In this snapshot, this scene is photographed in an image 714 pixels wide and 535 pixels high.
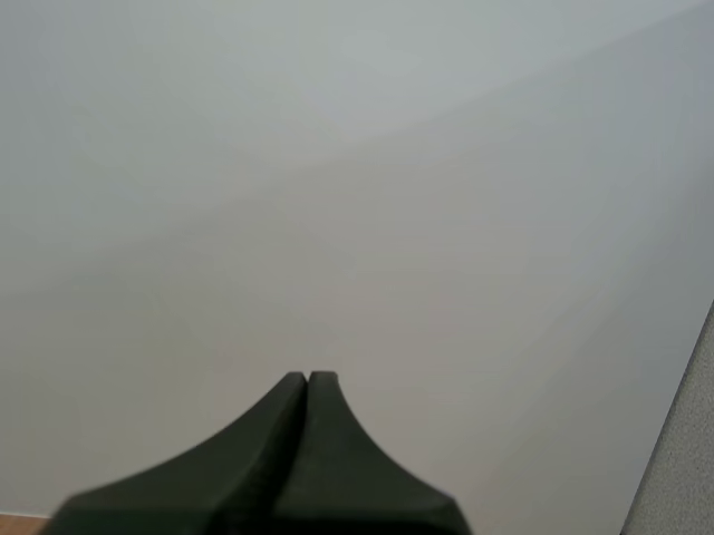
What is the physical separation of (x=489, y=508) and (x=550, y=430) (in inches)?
3.95

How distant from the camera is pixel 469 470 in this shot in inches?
16.41

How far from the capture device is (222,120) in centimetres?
29.8

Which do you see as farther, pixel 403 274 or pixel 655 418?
pixel 655 418

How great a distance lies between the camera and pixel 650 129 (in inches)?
13.87

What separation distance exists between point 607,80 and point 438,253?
0.187 metres

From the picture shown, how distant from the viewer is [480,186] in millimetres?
345

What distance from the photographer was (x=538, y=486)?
436 millimetres

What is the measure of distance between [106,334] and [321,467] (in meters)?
0.323

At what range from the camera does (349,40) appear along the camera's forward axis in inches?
11.63

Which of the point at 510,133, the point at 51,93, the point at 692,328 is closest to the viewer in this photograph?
the point at 51,93

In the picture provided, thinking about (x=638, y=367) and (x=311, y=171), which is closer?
(x=311, y=171)

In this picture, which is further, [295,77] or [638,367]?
[638,367]

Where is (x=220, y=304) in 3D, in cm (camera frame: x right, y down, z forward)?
(-10.8, 2.6, 33.5)

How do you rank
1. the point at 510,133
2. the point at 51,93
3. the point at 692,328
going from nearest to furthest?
the point at 51,93, the point at 510,133, the point at 692,328

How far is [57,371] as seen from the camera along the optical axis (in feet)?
1.073

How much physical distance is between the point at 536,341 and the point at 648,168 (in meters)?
0.177

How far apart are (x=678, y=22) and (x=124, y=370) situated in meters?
0.507

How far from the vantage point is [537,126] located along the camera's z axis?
13.22 inches

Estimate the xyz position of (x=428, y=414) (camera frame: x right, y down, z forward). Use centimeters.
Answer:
(6.3, 13.0, 39.5)

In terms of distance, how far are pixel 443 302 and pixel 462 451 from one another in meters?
0.153

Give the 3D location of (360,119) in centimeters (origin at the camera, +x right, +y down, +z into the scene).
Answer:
(0.1, -11.0, 31.2)

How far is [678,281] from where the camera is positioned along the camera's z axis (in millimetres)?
403
